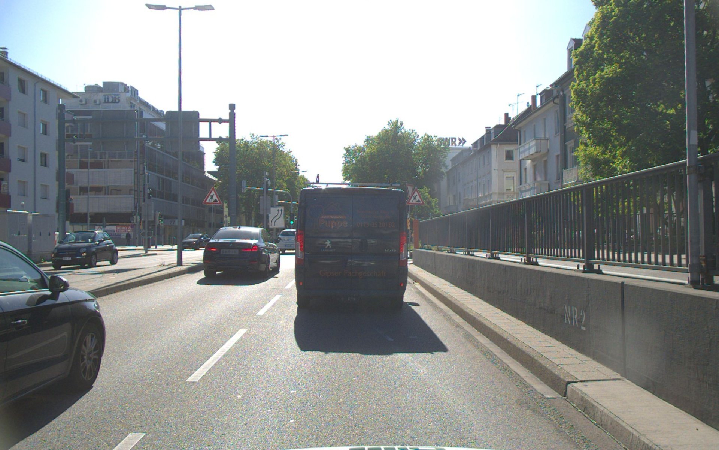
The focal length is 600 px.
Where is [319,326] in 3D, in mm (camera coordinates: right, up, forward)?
(-766, -1666, 10033)

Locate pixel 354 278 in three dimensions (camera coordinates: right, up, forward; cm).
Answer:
(-19, -93, 1043)

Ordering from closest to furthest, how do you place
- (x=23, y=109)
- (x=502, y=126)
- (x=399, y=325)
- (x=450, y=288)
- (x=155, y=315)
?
(x=399, y=325) → (x=155, y=315) → (x=450, y=288) → (x=23, y=109) → (x=502, y=126)

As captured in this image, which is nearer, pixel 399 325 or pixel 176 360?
pixel 176 360

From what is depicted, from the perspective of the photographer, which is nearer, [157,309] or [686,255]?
[686,255]

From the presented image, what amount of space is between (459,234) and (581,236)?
26.9 ft

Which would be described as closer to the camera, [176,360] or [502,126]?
[176,360]

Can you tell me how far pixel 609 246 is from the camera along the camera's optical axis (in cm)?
673

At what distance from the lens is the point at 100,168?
257ft

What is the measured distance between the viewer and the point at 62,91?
56.7m

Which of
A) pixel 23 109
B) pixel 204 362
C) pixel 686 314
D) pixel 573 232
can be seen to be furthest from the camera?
pixel 23 109

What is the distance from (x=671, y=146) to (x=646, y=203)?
1654 centimetres

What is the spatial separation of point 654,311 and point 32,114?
57.2m

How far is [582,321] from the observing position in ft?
21.8

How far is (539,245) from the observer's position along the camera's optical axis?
361 inches

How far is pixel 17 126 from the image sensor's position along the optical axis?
4974cm

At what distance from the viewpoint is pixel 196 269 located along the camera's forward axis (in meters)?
20.2

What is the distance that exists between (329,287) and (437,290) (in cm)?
383

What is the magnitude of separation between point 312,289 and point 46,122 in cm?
5320

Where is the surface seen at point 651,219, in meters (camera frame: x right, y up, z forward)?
(2.75, 0.01, 5.81)

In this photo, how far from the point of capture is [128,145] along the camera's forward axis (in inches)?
1218

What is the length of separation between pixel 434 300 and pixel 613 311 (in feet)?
22.9

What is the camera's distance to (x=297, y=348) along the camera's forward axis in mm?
7614
